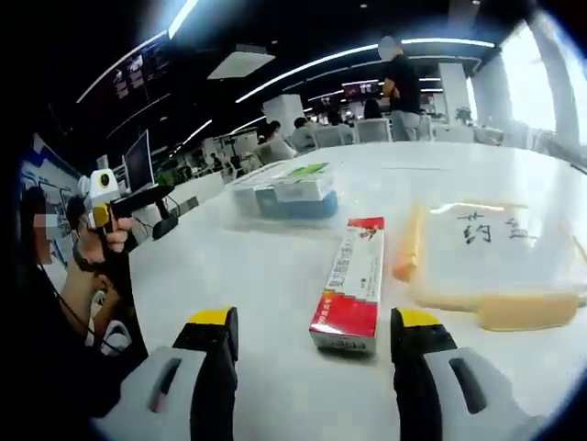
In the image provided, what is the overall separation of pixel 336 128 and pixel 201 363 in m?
2.886

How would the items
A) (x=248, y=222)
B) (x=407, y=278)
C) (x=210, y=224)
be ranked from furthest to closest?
(x=210, y=224) → (x=248, y=222) → (x=407, y=278)

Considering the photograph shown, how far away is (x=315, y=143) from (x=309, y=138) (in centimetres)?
15.8

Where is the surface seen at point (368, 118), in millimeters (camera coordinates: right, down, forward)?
(697, -1336, 2150)

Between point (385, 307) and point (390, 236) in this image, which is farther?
point (390, 236)

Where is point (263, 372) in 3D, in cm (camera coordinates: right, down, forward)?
(-3.5, 10.4, 10.4)

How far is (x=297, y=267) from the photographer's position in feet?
0.670

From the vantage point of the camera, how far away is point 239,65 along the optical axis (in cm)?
232.4

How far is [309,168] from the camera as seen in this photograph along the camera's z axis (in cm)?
34.0

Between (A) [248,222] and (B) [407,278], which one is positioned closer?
(B) [407,278]

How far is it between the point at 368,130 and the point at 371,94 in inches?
37.19

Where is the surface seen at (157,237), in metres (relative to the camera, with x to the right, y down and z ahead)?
(-0.439, 0.038, 0.415)

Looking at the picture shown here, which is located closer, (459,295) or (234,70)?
(459,295)

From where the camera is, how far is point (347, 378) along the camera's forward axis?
92 mm

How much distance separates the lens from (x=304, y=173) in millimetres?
316

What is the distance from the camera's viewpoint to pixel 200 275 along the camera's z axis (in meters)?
0.227

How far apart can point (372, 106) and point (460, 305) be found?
2680 mm

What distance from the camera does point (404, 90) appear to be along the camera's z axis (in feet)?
3.918

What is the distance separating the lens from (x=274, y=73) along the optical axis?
10.690 ft

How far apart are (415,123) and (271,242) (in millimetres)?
1684

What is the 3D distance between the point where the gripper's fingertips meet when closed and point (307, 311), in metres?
0.031

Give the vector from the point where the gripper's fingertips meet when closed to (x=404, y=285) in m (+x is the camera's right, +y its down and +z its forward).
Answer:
(0.065, -0.004, 0.019)

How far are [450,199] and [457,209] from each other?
0.236 feet

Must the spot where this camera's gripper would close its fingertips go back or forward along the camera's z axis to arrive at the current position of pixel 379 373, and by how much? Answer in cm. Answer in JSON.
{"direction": "back", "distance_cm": 3.9}

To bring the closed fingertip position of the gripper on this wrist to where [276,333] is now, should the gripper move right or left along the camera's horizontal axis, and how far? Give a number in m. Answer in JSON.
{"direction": "left", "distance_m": 0.040}

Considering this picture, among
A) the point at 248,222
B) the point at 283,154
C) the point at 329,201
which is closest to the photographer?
the point at 329,201

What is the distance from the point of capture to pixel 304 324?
13.8 cm
